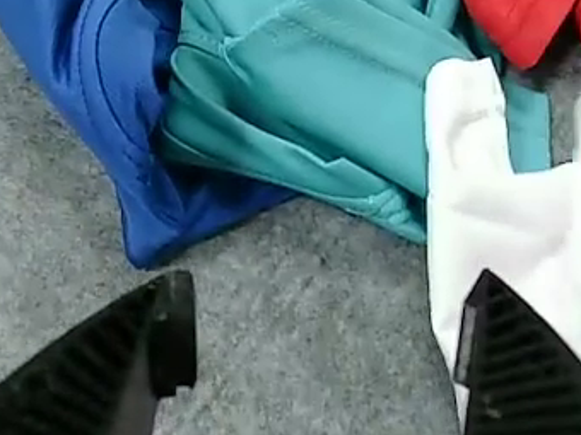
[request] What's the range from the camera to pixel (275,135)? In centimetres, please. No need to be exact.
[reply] 26 centimetres
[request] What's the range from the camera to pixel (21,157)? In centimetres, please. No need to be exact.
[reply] 28 centimetres
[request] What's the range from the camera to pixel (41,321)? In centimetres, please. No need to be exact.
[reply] 27 centimetres
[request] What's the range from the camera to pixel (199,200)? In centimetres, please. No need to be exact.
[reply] 27 centimetres
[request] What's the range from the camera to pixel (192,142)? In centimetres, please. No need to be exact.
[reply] 26 centimetres
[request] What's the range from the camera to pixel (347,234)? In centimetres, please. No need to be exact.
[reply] 26 centimetres
